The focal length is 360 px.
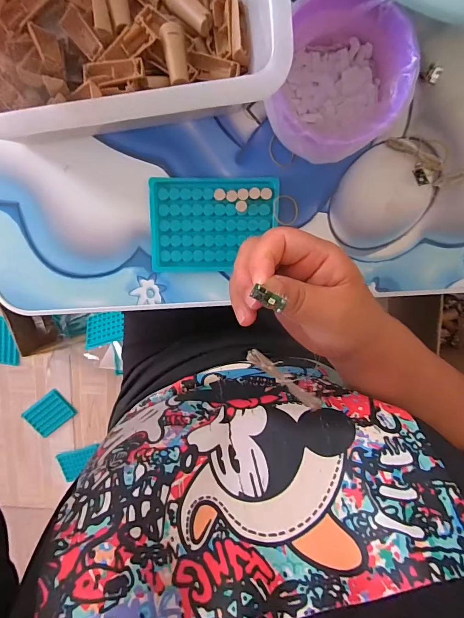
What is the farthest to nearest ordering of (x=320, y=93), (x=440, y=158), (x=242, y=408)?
1. (x=440, y=158)
2. (x=320, y=93)
3. (x=242, y=408)

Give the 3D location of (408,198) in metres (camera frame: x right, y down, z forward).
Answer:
(0.185, -0.116, 0.373)

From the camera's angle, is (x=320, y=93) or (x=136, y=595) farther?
(x=320, y=93)

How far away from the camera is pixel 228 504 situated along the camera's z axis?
23.4cm

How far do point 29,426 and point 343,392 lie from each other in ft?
3.243

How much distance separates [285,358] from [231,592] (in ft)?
0.747

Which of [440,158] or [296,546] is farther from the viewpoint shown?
[440,158]

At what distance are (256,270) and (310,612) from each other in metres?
0.190

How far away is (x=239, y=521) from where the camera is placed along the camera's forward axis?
0.228 metres

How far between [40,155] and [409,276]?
40.5cm

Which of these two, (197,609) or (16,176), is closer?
(197,609)

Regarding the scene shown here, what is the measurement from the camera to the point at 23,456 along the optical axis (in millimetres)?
994

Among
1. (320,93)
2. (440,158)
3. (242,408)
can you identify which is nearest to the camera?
(242,408)

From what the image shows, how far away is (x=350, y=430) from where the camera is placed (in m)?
0.250

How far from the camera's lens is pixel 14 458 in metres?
1.003

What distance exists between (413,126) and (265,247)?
0.264 meters

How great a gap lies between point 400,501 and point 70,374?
3.019 feet

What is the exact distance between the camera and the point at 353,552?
8.19 inches

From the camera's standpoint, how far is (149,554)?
7.78 inches

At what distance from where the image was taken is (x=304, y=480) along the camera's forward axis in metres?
0.239

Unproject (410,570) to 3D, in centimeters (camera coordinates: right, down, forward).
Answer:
(9.6, 14.1, 19.1)

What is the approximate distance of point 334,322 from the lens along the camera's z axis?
22.4cm

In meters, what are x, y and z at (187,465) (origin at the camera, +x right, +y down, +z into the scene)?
(-0.030, 0.105, 0.239)
